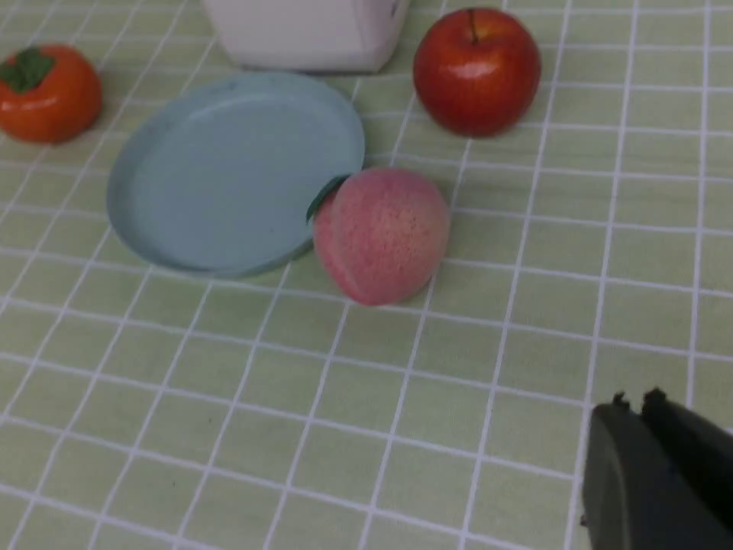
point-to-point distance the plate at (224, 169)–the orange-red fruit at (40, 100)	0.148 m
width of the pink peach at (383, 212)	0.077 m
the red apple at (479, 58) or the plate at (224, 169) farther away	the plate
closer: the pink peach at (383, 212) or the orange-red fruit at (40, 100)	the pink peach
